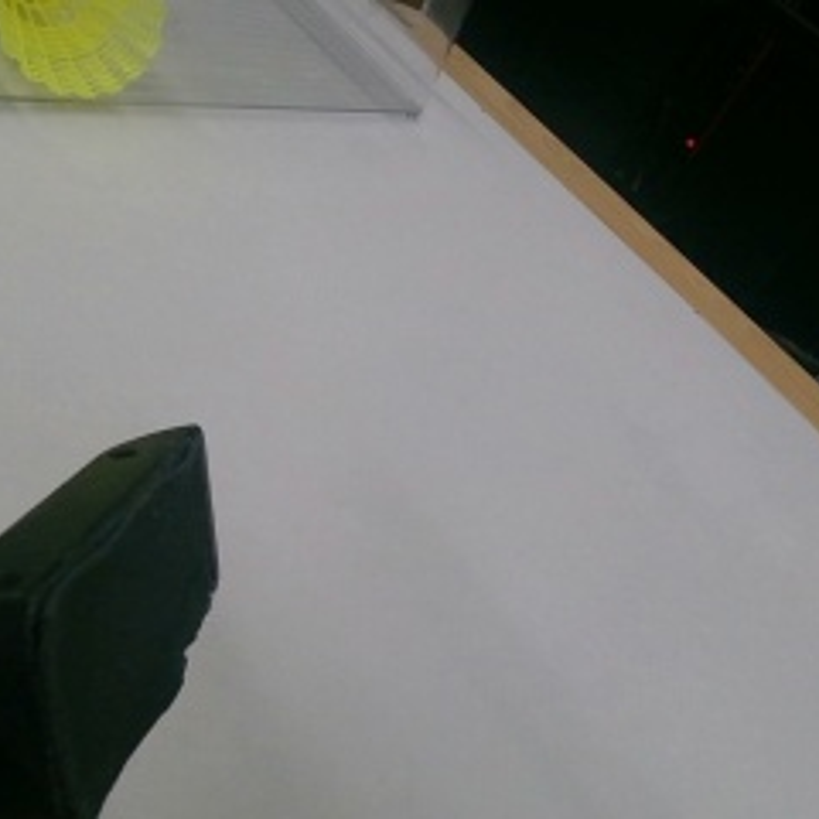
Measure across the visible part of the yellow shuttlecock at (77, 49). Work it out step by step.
Physical size ≈ 5.6 cm
Edge pixels: (5, 49), (158, 49)
Size in pixels = 158 − 5 = 153 px
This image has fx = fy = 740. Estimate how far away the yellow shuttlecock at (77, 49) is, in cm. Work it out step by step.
Depth = focal length × physical size ÷ size in pixels = 740 × 5.6 ÷ 153 = 27.1 cm
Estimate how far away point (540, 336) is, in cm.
34.2
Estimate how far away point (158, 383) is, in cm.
22.9
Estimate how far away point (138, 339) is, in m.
0.24
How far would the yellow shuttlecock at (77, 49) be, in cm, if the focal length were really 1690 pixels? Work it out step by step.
Depth = focal length × physical size ÷ size in pixels = 1690 × 5.6 ÷ 153 = 61.9 cm
